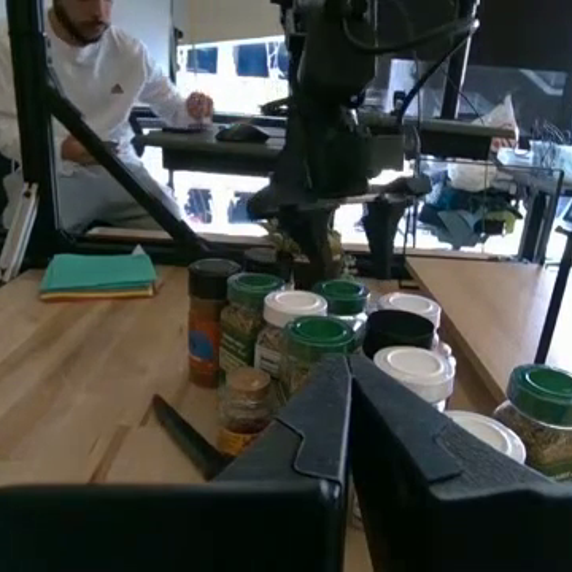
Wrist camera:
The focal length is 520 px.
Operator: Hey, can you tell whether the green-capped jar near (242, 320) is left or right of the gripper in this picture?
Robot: left
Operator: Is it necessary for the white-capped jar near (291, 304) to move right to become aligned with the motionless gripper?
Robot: Yep
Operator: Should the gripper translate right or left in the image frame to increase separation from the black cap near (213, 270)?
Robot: right
